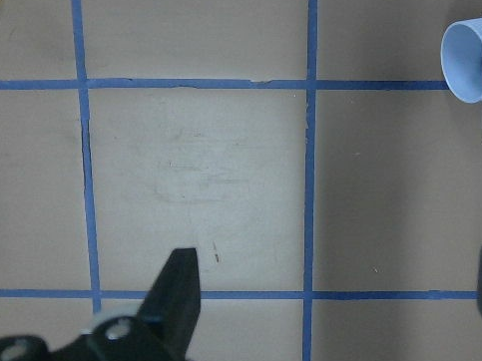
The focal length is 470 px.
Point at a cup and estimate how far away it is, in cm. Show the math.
Position in the image: (461, 45)
Endpoints: (456, 94), (473, 19)
Apparent size = sqrt((473 - 456)^2 + (94 - 19)^2) = 77 px
Real size: about 7.4 cm
Distance from the camera = focal length * real size / apparent size = 470 * 7.4 / 77 = 45.2 cm
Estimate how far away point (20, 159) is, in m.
0.49
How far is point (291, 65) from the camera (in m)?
0.48
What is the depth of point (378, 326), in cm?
53.1
